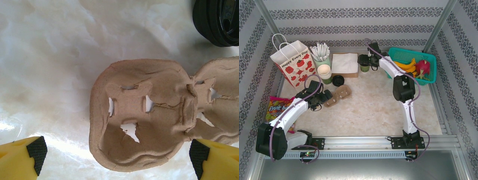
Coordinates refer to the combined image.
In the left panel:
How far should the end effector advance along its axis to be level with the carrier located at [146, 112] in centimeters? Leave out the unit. 8.4
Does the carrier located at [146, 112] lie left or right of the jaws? right
